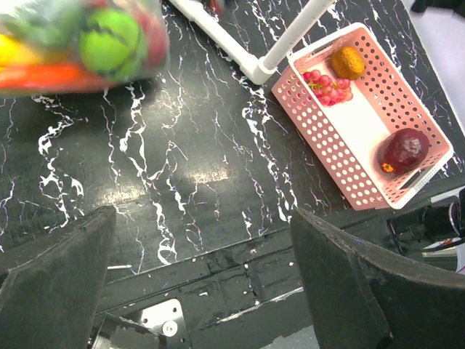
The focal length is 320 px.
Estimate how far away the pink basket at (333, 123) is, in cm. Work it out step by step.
True size ≈ 29.5 cm
Edges: (310, 45), (415, 194)
Size in pixels = √((415 − 310)² + (194 − 45)²) = 182 px
Distance = focal length × true size ÷ size in pixels = 320 × 29.5 ÷ 182 = 51.9 cm
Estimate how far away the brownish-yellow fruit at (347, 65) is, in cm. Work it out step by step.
True size ≈ 6.3 cm
Edges: (340, 50), (355, 79)
Size in pixels = √((355 − 340)² + (79 − 50)²) = 33 px
Distance = focal length × true size ÷ size in pixels = 320 × 6.3 ÷ 33 = 61.1 cm
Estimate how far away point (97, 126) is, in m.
0.46
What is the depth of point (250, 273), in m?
0.47
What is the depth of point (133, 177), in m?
0.45
